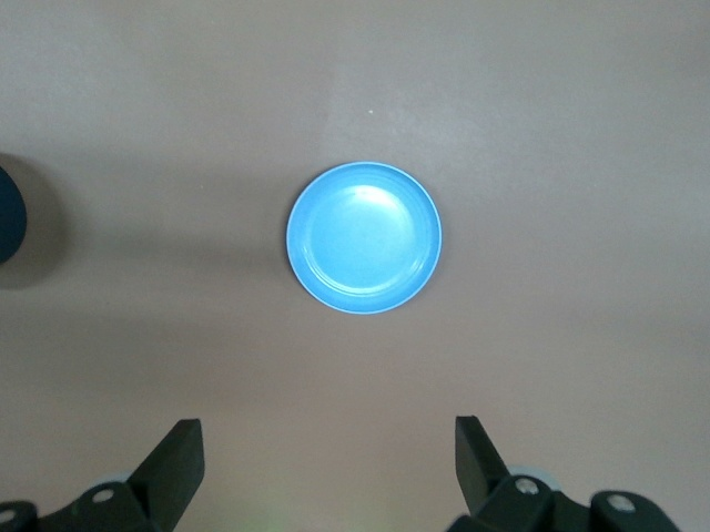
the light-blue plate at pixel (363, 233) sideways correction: right: 0.022 metres
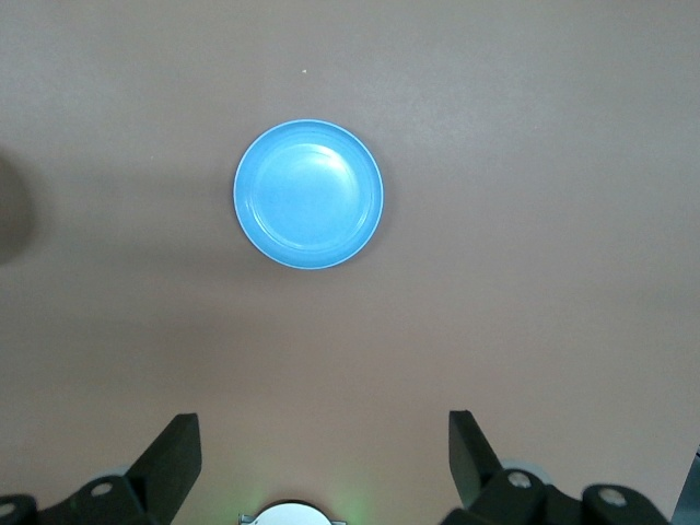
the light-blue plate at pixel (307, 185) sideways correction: left: 0.045 metres
